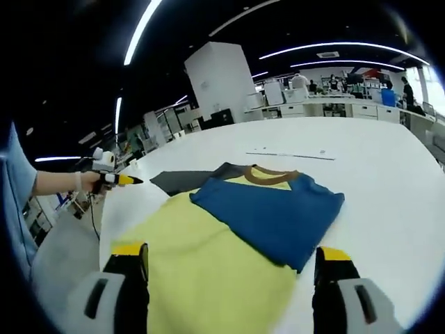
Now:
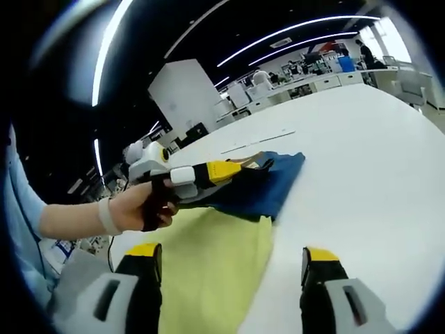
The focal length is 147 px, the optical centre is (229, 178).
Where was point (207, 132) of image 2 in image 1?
[233, 121]
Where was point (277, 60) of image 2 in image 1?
[319, 70]
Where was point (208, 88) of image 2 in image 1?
[246, 77]
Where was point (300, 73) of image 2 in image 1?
[338, 90]
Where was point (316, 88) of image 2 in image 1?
[352, 111]
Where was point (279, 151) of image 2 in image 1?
[316, 178]
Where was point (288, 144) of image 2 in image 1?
[325, 170]
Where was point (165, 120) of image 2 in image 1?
[193, 96]
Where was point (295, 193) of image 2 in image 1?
[327, 243]
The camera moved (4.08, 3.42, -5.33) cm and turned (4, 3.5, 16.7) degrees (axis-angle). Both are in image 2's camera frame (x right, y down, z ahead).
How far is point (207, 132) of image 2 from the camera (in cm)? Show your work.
In image 1: (233, 121)
Lens distortion: small
Corrected for the turn = (233, 121) rotated by (-4, -3.5, -16.7) degrees = (209, 135)
Disparity in y = 135 - 132 = 3 px, too small to triangulate
Depth ≈ 288.7 cm
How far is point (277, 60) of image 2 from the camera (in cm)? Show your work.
In image 1: (319, 70)
Lens distortion: too large to triangulate
Depth ≈ 446.4 cm
